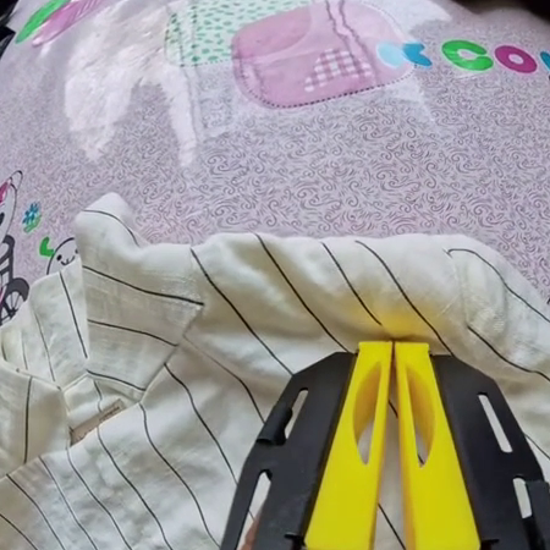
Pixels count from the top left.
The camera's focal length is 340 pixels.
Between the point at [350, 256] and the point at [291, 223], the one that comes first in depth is the point at [350, 256].
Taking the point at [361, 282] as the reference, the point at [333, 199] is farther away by 2.3 inches.
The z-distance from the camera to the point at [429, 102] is 7.9 inches.
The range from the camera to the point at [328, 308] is 5.5 inches.
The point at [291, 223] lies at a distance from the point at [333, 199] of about 1.0 inches.
